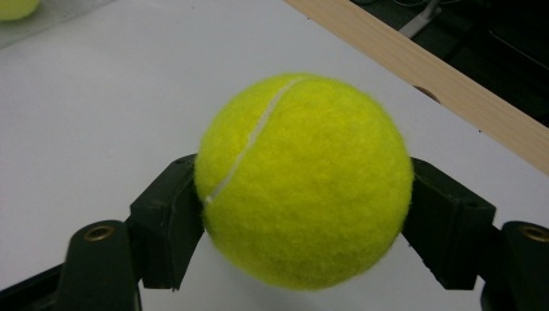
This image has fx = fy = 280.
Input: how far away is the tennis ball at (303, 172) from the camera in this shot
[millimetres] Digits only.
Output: 65
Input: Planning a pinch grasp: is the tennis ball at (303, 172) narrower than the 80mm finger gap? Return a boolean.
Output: true
